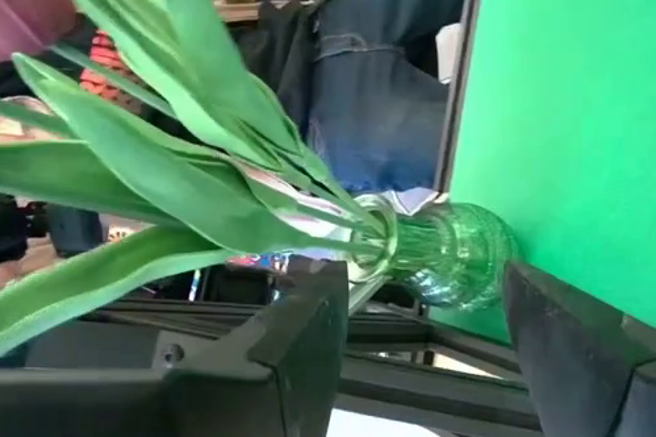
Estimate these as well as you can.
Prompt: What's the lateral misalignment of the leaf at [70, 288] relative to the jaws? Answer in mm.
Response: Left by 96 millimeters.

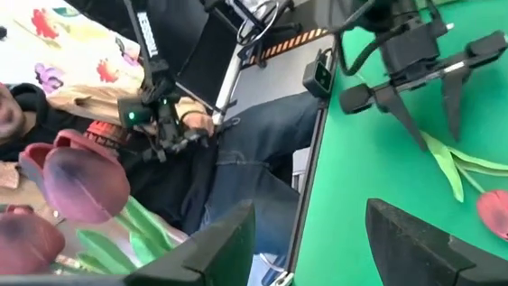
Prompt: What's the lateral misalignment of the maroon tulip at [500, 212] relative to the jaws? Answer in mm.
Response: Right by 185 millimeters.

